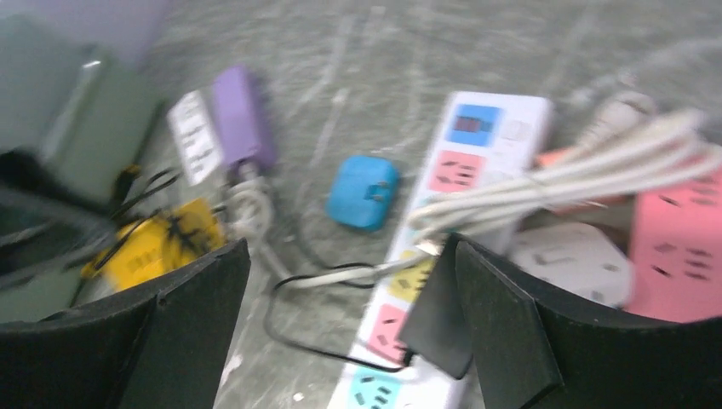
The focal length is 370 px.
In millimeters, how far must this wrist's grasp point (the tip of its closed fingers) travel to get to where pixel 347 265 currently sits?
183

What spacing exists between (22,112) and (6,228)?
1.104ft

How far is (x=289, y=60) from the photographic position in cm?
47.7

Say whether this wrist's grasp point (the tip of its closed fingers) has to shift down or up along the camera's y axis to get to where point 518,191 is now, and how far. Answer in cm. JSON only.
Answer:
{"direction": "up", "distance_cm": 2.6}

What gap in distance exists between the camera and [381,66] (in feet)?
1.304

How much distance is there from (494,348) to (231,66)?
548mm

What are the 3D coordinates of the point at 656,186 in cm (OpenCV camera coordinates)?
(15.5, -0.9, 19.6)

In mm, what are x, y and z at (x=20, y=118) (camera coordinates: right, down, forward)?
(-424, -102, 447)

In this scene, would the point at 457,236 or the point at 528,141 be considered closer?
the point at 457,236

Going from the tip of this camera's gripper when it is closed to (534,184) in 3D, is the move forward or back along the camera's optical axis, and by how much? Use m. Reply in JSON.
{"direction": "forward", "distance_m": 0.067}

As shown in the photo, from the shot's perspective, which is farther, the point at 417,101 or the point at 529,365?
the point at 417,101

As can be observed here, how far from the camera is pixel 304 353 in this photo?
0.317 meters

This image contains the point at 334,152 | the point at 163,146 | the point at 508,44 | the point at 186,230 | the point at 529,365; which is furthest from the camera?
the point at 163,146

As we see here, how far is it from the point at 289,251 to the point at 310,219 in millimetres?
38

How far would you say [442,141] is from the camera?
0.968ft

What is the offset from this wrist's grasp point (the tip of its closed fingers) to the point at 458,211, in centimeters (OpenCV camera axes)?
(6.3, -1.3, 8.4)

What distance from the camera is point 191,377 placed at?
3.96 inches

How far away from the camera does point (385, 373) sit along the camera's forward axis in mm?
249

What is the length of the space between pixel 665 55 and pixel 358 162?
0.250 metres

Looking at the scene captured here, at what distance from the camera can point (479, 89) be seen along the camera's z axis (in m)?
0.331

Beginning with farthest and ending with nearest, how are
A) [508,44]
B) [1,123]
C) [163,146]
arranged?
[163,146] > [1,123] > [508,44]

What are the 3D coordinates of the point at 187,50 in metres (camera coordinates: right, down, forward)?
(-0.304, -0.256, 0.618)

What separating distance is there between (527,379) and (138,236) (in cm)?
23.2

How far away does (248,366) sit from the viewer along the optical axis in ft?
1.111

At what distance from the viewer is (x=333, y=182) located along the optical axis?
0.370 m

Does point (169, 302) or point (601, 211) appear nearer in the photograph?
point (169, 302)

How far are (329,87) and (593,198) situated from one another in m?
0.297
